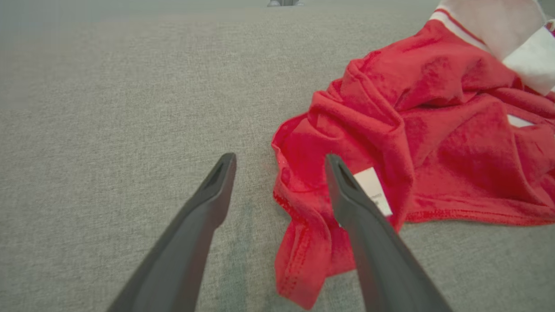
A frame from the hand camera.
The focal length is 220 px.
Measured from the camera, the point at (310, 272) is 11.4 cm away.
Relative to the camera, the point at (243, 60) sits at a depth of 22.1 cm.
The real-world distance between the point at (302, 221) and the point at (272, 116) is approximately 9.2 cm.
Comparing how far the point at (272, 116) and the point at (302, 221) are from the camera, the farther is the point at (272, 116).
The distance of the point at (461, 40) from the point at (243, 60) is about 18.6 cm.
